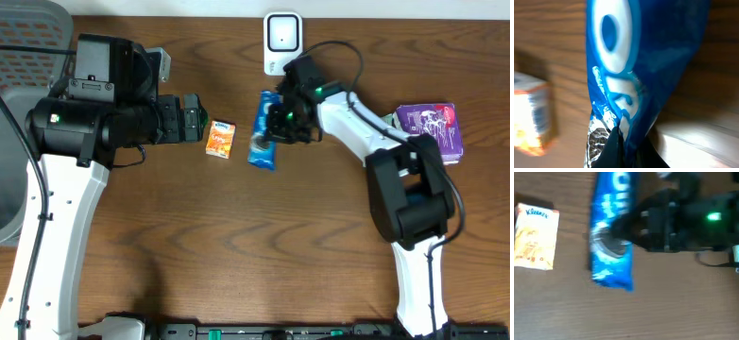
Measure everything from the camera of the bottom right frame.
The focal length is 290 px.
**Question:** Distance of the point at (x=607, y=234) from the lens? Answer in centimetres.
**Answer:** 39.1 centimetres.

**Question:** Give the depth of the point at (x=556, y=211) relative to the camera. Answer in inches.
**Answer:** 13.5 inches.

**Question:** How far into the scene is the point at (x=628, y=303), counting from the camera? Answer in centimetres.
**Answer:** 41.2 centimetres.

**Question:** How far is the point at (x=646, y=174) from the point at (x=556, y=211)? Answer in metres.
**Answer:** 0.168 metres.

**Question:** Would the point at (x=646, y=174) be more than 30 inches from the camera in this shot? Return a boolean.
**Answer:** False

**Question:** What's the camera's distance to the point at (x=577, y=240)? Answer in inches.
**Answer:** 15.1 inches.

